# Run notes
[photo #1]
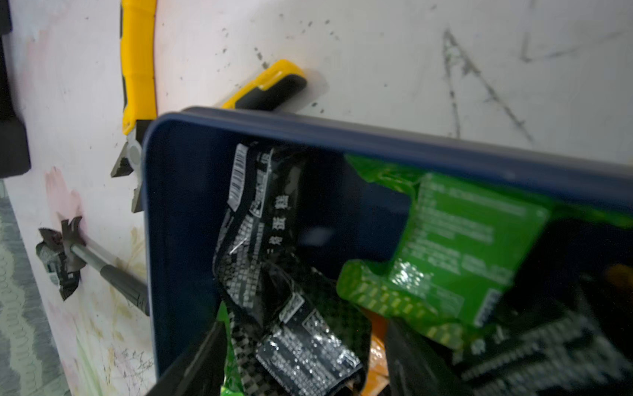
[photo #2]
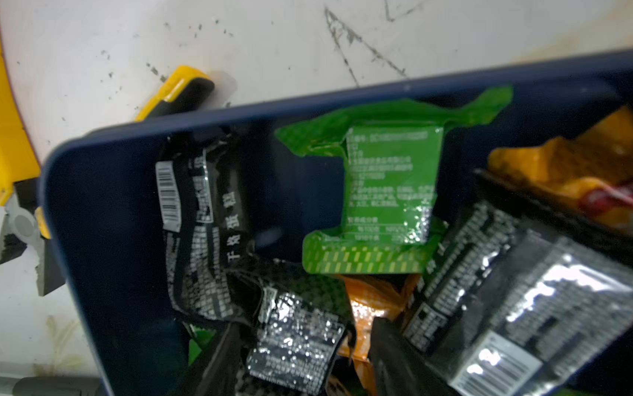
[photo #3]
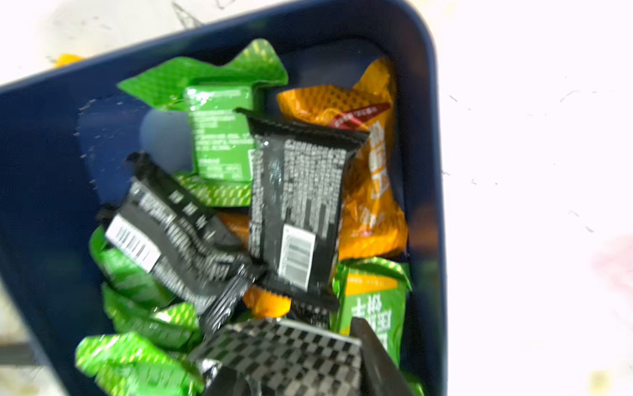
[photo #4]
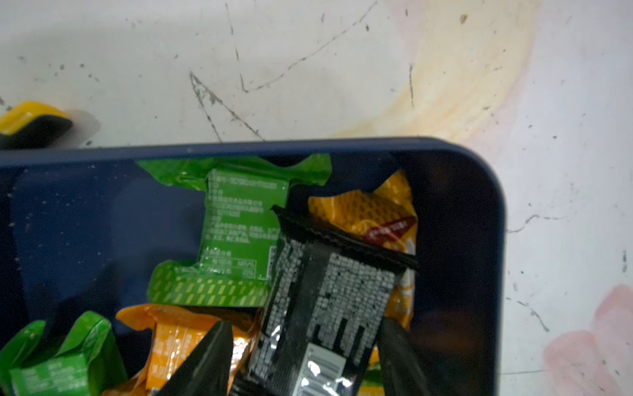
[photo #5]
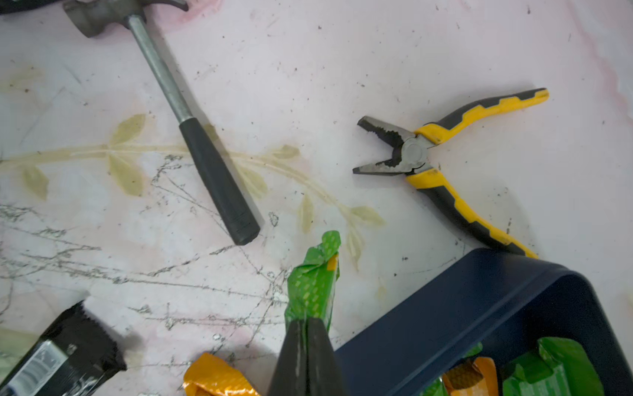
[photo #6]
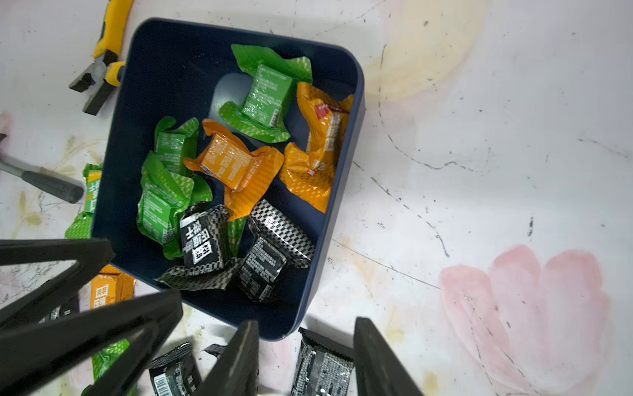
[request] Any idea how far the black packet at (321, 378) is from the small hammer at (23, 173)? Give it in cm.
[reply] 38.6cm.
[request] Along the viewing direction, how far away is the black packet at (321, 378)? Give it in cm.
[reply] 20.7cm.
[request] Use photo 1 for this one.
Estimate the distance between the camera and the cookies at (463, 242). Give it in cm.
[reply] 7.8cm.
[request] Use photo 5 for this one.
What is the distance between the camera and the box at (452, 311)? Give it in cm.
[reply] 16.3cm.
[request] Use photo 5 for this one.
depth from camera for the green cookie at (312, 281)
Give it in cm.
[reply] 11.6cm.
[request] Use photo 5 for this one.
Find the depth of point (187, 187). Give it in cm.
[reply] 16.0cm.
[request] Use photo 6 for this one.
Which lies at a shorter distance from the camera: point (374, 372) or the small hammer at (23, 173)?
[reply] Point (374, 372).
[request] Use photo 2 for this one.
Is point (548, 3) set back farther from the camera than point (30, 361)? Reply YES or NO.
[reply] NO.
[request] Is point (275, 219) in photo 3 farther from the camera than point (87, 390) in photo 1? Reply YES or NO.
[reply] NO.
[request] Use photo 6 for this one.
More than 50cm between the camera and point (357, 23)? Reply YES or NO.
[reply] NO.
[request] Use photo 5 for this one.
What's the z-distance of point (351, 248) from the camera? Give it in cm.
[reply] 18.7cm.
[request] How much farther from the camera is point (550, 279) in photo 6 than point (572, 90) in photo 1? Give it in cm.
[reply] 11.2cm.
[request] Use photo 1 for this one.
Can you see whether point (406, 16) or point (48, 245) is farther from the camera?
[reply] Point (48, 245).
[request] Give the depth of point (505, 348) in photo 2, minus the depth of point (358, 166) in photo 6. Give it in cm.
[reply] -12.8cm.
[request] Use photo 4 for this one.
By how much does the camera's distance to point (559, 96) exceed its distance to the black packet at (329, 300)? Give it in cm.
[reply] 4.4cm.
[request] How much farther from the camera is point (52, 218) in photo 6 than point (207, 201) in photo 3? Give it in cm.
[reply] 15.3cm.
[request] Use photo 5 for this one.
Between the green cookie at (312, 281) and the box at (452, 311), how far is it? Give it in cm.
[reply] 10.3cm.
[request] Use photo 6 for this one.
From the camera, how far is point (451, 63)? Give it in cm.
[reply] 19.7cm.
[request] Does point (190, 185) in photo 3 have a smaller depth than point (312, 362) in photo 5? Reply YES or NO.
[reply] NO.
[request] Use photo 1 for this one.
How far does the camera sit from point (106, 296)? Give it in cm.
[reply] 28.1cm.
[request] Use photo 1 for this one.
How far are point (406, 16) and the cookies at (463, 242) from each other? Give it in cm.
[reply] 7.5cm.
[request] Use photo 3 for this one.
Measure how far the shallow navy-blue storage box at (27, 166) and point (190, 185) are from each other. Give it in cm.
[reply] 8.0cm.
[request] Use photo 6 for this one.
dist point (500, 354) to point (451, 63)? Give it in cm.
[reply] 20.7cm.
